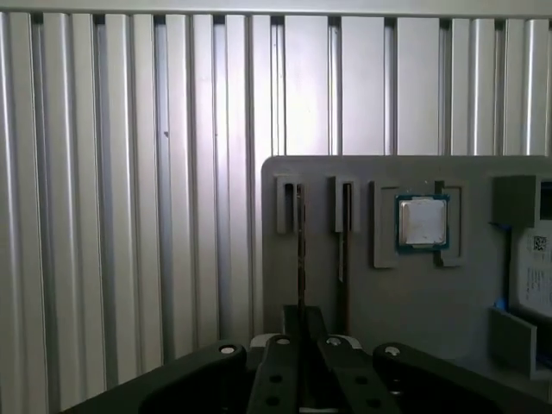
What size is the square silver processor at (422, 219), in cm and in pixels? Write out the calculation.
Actual size ≈ 3.2 cm
Edge pixels: (422, 197), (422, 247)
Apparent size = 247 − 197 = 50 px
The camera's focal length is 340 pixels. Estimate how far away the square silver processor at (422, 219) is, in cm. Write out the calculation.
Distance = focal length × actual size / apparent size = 340 × 3.2 / 50 = 21.8 cm
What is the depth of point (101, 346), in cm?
23.4
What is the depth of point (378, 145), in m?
0.235
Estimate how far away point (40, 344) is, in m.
0.232
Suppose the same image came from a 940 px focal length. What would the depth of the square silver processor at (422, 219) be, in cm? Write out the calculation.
Distance = focal length × actual size / apparent size = 940 × 3.2 / 50 = 60.2 cm
